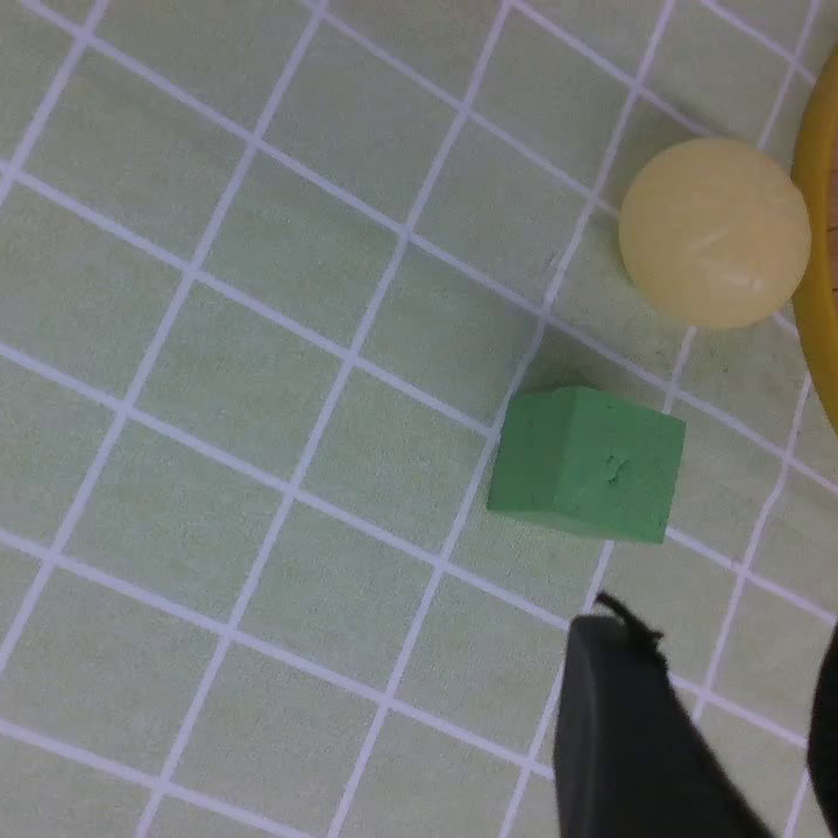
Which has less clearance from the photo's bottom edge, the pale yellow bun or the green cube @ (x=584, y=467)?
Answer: the green cube
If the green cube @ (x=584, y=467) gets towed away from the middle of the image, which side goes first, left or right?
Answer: right
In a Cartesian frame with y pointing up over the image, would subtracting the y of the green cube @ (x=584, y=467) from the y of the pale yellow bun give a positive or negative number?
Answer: positive
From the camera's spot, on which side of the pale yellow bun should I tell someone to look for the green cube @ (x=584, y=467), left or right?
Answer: left
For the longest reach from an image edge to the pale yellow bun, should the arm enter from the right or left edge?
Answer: left
